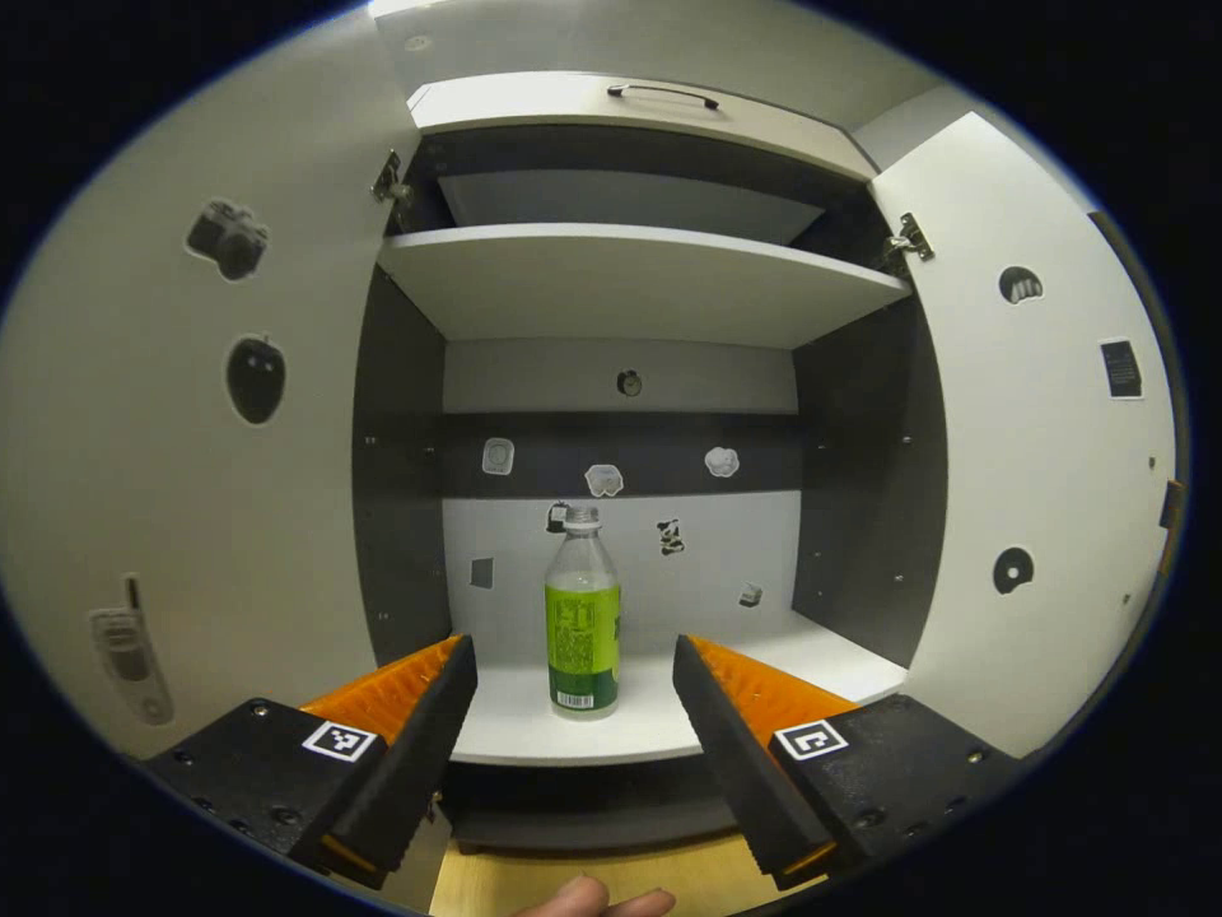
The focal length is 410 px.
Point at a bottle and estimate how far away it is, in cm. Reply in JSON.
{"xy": [581, 577], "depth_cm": 28.2}
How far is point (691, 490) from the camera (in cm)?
49.3
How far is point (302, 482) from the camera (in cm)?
16.8
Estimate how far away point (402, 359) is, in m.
0.337
